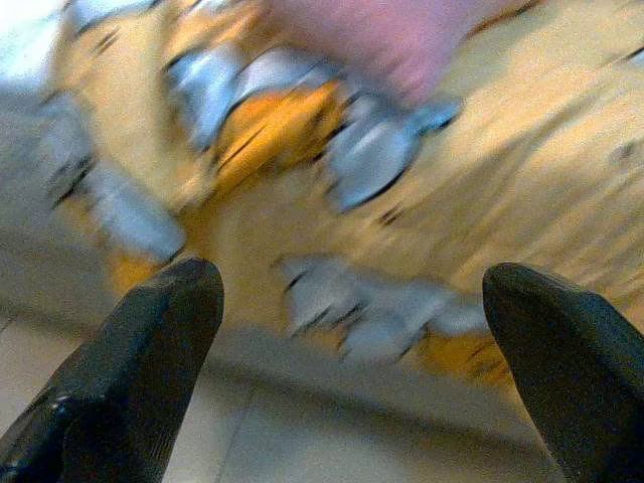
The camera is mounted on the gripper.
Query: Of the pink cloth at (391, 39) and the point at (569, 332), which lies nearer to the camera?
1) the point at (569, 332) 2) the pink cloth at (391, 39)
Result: 1)
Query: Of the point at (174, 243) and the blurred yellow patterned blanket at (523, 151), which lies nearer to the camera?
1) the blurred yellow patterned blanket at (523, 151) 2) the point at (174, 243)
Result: 1)
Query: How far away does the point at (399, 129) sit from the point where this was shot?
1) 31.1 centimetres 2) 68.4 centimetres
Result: 1)
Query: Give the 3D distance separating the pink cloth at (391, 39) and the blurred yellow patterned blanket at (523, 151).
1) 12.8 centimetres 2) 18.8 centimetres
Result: 1)
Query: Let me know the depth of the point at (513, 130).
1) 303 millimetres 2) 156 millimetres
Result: 1)
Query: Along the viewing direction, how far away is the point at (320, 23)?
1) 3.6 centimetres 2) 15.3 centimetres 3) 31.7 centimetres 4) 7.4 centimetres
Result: 3)
